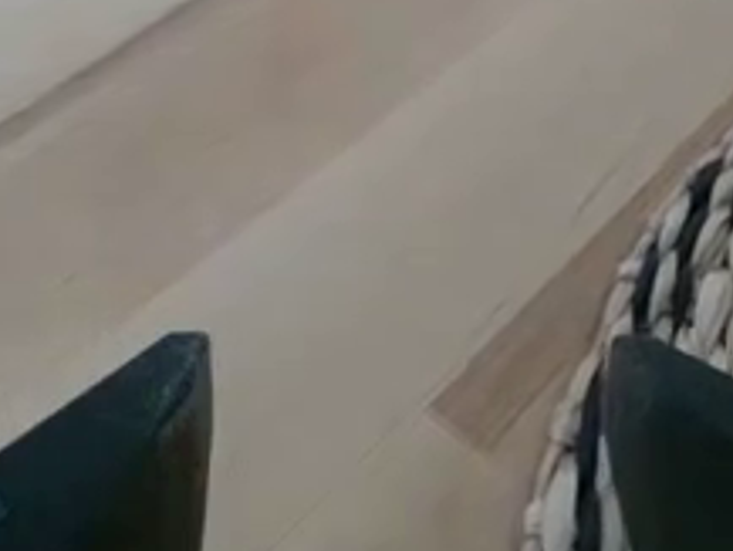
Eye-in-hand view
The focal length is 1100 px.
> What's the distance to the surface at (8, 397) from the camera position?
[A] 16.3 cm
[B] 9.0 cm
A
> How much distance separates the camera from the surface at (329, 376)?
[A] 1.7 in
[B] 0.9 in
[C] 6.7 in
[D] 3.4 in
C
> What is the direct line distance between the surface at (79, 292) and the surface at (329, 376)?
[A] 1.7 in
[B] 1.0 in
A
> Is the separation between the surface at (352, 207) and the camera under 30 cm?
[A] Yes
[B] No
A
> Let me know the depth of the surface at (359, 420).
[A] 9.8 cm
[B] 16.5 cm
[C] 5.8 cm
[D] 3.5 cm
B
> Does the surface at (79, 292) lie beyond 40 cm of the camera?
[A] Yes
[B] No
B
